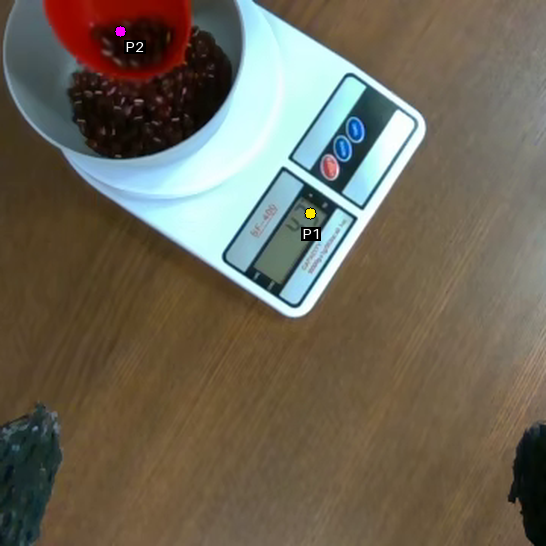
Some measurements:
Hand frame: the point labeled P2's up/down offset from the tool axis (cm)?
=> Estimate: 7.4 centimetres up.
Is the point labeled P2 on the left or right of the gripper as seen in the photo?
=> The point labeled P2? left.
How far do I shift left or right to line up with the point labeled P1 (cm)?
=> Around 0.9 centimetres to the right.
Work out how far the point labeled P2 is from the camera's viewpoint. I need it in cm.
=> Around 21.8 centimetres.
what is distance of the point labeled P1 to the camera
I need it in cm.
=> The depth is 30.1 centimetres.
